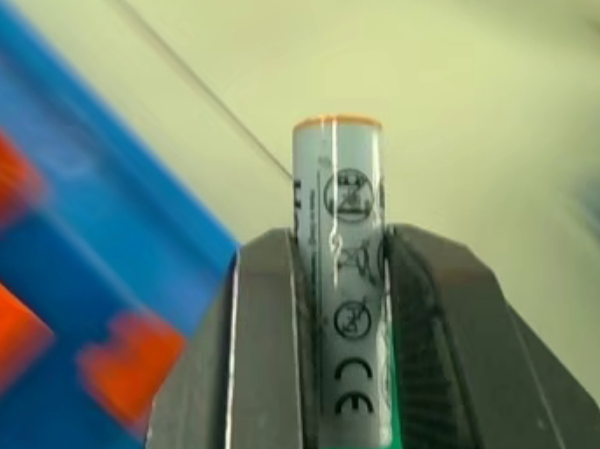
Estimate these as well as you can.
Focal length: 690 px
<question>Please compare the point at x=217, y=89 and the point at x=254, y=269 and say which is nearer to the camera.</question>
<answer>The point at x=254, y=269.</answer>
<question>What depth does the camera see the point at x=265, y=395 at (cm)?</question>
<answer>6.4 centimeters.</answer>
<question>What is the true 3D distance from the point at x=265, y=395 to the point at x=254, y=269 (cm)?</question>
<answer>2.0 centimeters.</answer>
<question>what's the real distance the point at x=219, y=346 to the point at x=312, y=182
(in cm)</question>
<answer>3.8 centimeters.</answer>
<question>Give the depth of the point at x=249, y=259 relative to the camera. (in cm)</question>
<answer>8.3 centimeters.</answer>
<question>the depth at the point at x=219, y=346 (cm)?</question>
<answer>7.0 centimeters.</answer>
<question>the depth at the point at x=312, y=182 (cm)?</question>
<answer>10.2 centimeters.</answer>
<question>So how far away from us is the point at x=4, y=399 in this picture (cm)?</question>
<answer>18.8 centimeters.</answer>
